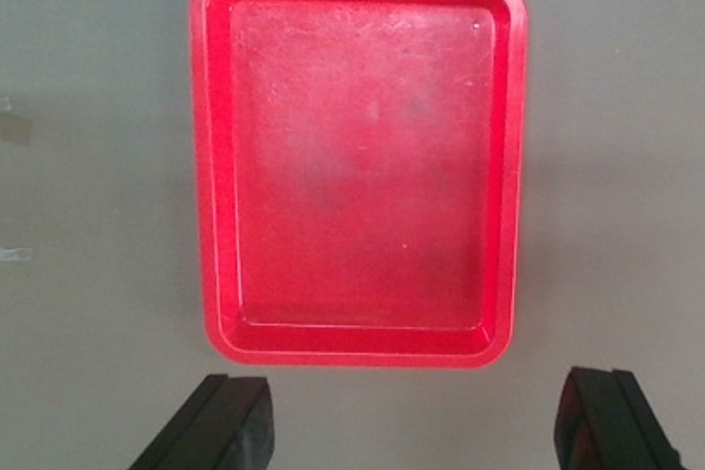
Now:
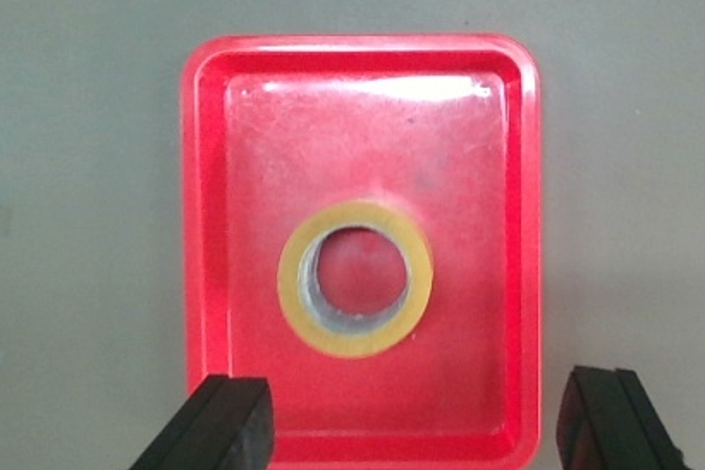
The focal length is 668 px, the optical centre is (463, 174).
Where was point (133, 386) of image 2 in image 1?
[151, 282]
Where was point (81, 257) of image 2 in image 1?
[99, 167]
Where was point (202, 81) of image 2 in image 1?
[209, 7]
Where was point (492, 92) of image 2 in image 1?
[483, 27]
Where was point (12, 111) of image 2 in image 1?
[26, 27]
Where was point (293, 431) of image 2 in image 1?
[291, 324]
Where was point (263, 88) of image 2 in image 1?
[267, 15]
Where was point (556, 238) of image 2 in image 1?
[535, 163]
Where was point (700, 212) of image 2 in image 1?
[667, 145]
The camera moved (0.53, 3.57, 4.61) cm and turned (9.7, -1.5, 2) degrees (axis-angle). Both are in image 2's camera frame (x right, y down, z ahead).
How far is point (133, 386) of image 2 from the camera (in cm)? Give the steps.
Same point in image 1: (151, 282)
Lens distortion: small
Corrected for the turn = (151, 282) rotated by (-9.7, 1.5, -2) degrees = (165, 412)
Shift in x = 165 − 133 = 32 px
Pixels from centre = 165 − 463 = -298 px
Depth = (focal length × move right − pixels from centre × move ahead) ÷ shift = (668 × 0.53 − (-298) × 4.61) ÷ 32 = (354.04 − (-1373.78)) ÷ 32 = 1727.82 ÷ 32 = 54.0 cm
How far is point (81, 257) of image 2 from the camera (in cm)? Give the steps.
Same point in image 1: (99, 167)
Lens distortion: small
Corrected for the turn = (99, 167) rotated by (-9.7, 1.5, -2) degrees = (118, 293)
Shift in x = 118 − 81 = 37 px
Pixels from centre = 118 − 463 = -345 px
Depth = (focal length × move right − pixels from centre × move ahead) ÷ shift = (668 × 0.53 − (-345) × 4.61) ÷ 37 = (354.04 − (-1590.45)) ÷ 37 = 1944.49 ÷ 37 = 52.6 cm
